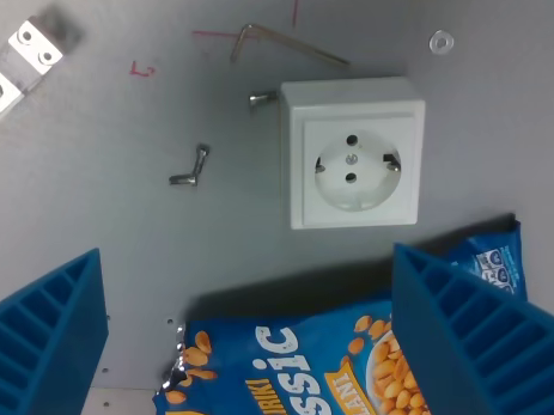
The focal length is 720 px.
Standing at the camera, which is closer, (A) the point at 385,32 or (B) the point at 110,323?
(A) the point at 385,32

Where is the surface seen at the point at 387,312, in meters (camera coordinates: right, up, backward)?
(0.058, -0.056, -0.387)

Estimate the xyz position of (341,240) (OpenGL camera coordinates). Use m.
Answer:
(0.036, -0.019, -0.410)

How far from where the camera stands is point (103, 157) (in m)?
0.377

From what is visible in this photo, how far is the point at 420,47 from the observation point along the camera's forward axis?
36.9 centimetres

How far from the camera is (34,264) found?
0.399 metres

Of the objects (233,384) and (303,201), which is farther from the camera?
(233,384)

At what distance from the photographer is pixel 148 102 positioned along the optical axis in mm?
368

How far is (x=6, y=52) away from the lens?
0.321 metres

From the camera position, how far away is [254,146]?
0.382 m

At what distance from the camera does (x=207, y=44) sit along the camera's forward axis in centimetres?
35.9

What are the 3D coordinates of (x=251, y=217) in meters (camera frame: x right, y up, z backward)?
(-0.014, -0.005, -0.399)

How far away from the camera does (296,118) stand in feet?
1.080

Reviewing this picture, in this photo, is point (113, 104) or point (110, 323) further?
point (110, 323)

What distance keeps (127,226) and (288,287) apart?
99 mm

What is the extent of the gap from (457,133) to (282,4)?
0.377 feet

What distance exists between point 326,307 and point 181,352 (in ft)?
0.291

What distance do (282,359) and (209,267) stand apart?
0.216 ft

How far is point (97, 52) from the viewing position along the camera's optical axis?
1.165ft

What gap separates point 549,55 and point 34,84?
253mm

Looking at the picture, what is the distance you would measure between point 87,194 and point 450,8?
207mm
